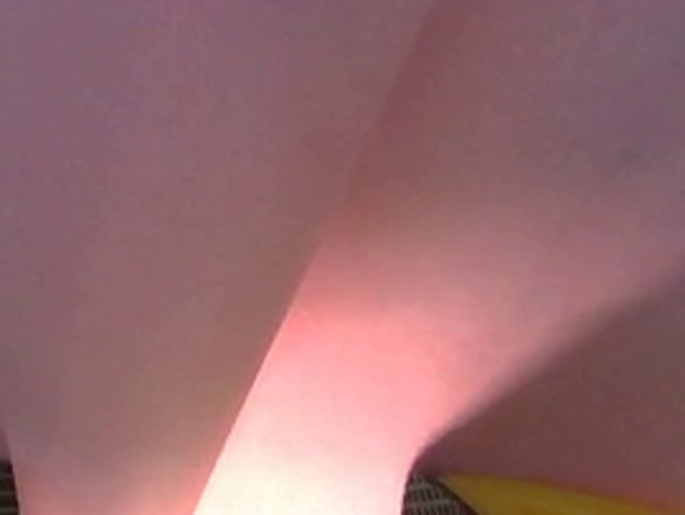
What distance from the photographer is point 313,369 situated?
0.287ft

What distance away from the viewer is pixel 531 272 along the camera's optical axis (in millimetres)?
77

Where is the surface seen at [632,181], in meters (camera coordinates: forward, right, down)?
(0.071, 0.020, -0.005)

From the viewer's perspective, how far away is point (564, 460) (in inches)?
3.41

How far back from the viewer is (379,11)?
0.223 feet

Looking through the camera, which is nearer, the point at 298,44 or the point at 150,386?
the point at 298,44

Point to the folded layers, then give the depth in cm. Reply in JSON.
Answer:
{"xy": [229, 31], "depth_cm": 7.1}

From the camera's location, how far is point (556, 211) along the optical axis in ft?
0.242

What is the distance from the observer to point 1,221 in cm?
8.6

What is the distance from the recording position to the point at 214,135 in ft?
0.251

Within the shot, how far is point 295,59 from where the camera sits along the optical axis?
7.1 cm

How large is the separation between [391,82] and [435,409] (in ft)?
0.098

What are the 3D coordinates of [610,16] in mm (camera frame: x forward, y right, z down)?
(65, 17, -16)

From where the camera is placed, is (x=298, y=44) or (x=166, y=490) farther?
(x=166, y=490)

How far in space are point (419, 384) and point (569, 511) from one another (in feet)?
0.048
